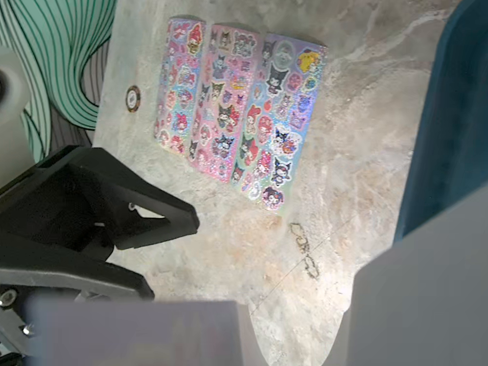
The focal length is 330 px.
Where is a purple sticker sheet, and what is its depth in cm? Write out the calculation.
Pixel: (285, 91)
Edge pixels: (257, 200), (297, 39)
Size in the image = √((297 - 257)² + (200 - 39)²) = 166 px
True size ≈ 16.5 cm
Distance from the camera = focal length × true size / size in the image = 330 × 16.5 / 166 = 32.8 cm
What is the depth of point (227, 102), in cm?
39.1
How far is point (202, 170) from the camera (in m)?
0.422
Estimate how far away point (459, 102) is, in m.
0.236
